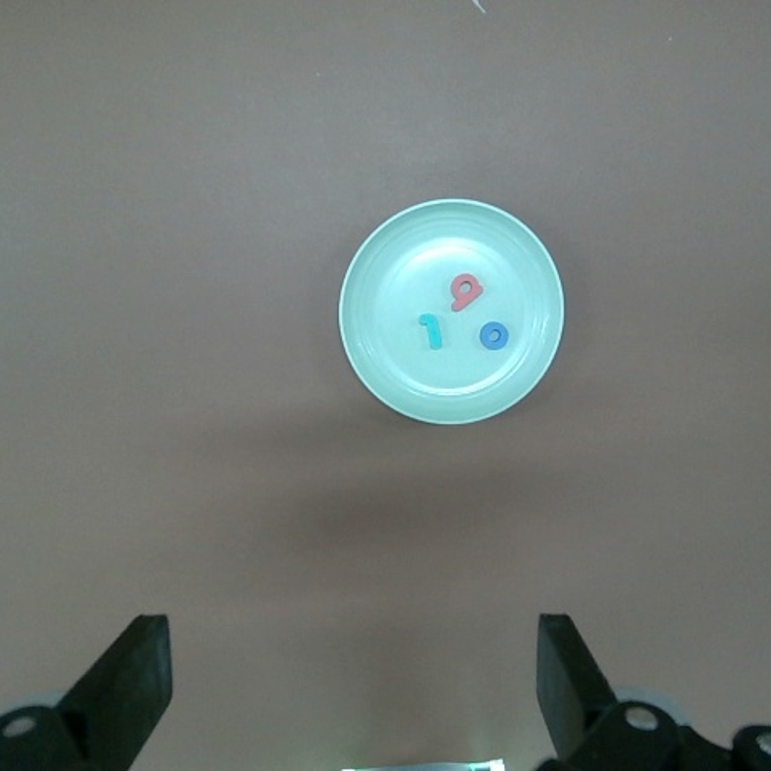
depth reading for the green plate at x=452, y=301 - 564 millimetres
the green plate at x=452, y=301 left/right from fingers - right 61 millimetres
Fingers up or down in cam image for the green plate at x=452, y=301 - up
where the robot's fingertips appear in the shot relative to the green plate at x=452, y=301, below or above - below
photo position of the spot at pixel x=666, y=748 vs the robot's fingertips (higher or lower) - lower
